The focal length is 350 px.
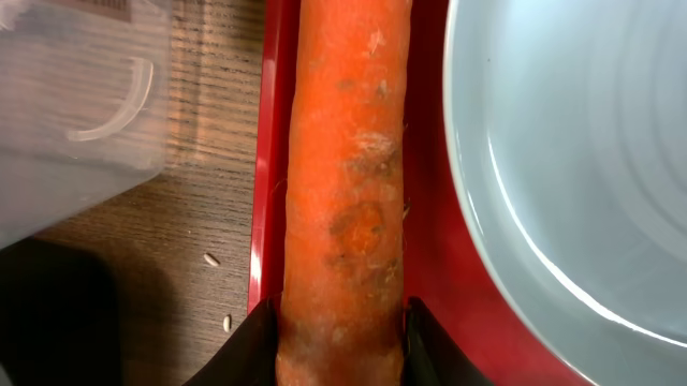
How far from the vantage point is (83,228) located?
0.124 metres

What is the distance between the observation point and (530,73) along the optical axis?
0.084m

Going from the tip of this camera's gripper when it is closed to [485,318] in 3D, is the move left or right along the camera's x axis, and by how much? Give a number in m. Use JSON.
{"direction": "right", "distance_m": 0.045}

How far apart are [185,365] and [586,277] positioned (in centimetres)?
14.2

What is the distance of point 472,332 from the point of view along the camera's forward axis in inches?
4.29

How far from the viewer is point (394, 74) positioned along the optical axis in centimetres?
7.5

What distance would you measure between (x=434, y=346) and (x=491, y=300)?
4.8cm

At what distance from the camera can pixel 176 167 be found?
11.2 centimetres

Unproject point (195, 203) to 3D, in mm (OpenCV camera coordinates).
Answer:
(-49, 3, 115)

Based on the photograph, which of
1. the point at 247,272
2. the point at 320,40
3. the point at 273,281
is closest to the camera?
the point at 320,40

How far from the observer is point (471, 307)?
0.107 meters

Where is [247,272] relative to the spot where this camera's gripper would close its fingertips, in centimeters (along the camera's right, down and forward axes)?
(-3.2, -0.7, 2.4)

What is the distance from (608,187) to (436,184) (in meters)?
0.043

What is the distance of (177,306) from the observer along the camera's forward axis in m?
0.128

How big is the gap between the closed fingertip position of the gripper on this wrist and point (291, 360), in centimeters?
2.0

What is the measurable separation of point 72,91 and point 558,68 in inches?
5.45

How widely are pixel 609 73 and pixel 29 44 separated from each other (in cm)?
16.1

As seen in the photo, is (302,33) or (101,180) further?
(101,180)

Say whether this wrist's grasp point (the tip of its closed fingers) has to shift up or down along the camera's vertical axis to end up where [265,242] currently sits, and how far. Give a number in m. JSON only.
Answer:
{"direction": "up", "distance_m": 0.021}

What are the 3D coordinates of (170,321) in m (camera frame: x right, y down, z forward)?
(-0.066, 0.048, 0.130)

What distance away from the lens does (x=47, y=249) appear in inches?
4.84

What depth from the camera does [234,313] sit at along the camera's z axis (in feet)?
0.409

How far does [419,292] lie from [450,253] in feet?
0.053

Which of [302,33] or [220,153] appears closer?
[302,33]

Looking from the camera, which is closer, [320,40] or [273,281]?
[320,40]

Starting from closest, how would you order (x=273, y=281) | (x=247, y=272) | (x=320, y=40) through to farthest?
(x=320, y=40), (x=273, y=281), (x=247, y=272)

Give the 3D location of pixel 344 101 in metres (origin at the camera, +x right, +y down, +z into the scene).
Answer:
(0.000, -0.019, 0.073)
